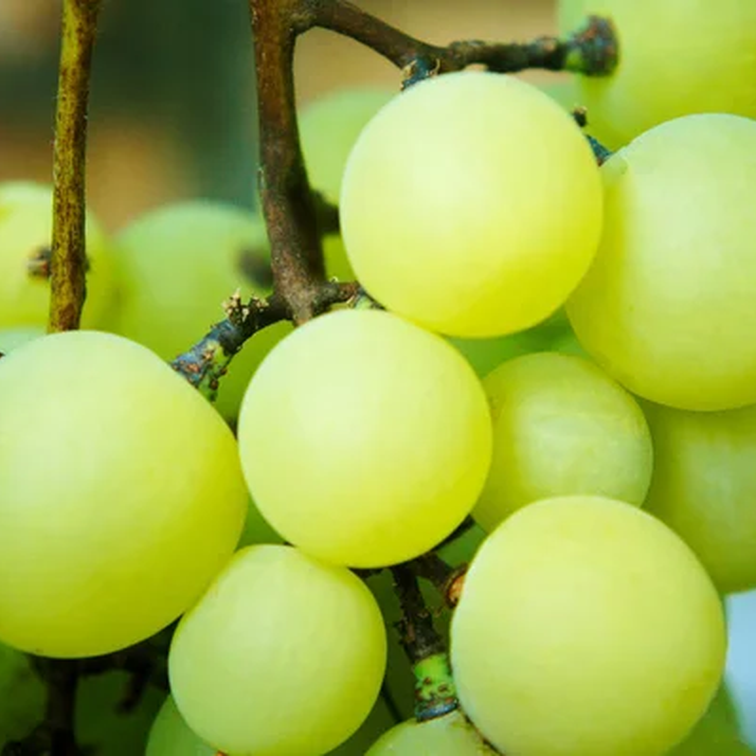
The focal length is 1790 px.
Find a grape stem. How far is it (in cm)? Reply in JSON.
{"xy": [423, 648], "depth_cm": 11.8}
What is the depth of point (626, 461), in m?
0.115
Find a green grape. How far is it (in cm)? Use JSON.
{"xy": [80, 495], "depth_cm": 10.8}
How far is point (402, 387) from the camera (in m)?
0.107
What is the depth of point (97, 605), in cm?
11.2
